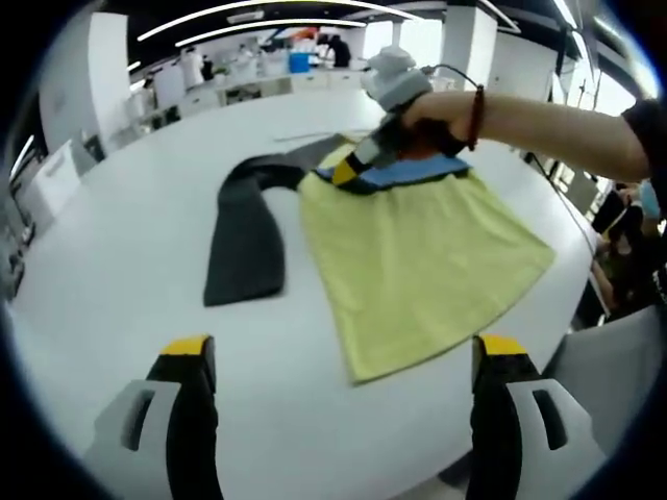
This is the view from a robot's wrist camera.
Q: Please report the distance between the lens and the spot at x=170, y=293.
A: 180 mm
Q: If you measured straight from the spot at x=366, y=123 to the spot at x=170, y=293 with a ruler, what would you get?
A: 555 mm
Q: Of the two, the spot at x=475, y=268 and the spot at x=409, y=407, which is closest to the camera?
A: the spot at x=409, y=407
Q: Would the spot at x=366, y=123 be farther from the viewpoint than the spot at x=439, y=191? (Y/N)
A: Y
Q: Check which of the spot at x=169, y=216 and the spot at x=281, y=279 is farther from the camera.
A: the spot at x=169, y=216
